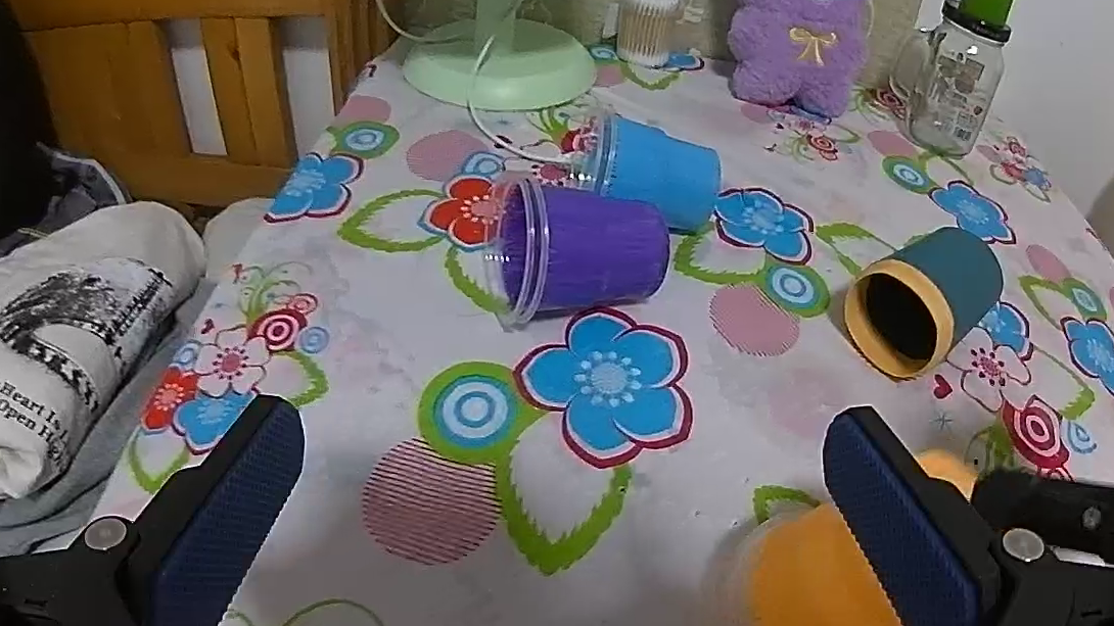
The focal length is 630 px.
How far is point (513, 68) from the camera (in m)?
0.513
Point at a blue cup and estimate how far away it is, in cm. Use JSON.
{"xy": [635, 160], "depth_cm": 34.7}
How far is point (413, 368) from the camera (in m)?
0.290
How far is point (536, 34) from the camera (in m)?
0.576
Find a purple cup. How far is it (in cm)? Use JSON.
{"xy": [566, 248], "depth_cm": 28.9}
